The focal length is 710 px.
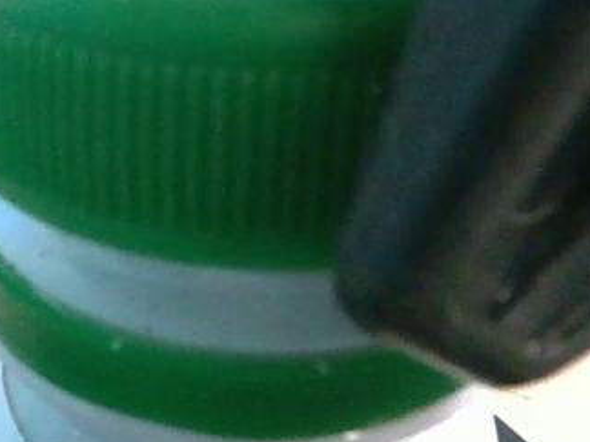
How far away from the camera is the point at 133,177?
4.3cm

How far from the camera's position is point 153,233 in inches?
1.79

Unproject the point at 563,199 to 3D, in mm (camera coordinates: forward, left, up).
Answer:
(34, -12, 1)

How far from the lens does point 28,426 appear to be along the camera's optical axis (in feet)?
0.20

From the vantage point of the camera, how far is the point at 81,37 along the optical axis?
0.128 feet

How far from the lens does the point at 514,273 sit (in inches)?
1.39

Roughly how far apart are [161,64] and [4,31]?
1.1 centimetres

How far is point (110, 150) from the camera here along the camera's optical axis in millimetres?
42

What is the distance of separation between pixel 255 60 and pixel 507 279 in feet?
0.06

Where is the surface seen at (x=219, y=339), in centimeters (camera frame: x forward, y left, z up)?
(5.0, 0.5, -0.8)

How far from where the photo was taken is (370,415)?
0.05 m

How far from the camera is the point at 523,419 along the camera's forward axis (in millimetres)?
293

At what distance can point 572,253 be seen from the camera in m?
0.04

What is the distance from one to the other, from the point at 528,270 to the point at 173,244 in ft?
0.07

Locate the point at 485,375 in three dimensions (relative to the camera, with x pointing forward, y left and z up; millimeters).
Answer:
(36, -9, -7)

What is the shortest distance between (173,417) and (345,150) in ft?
0.08
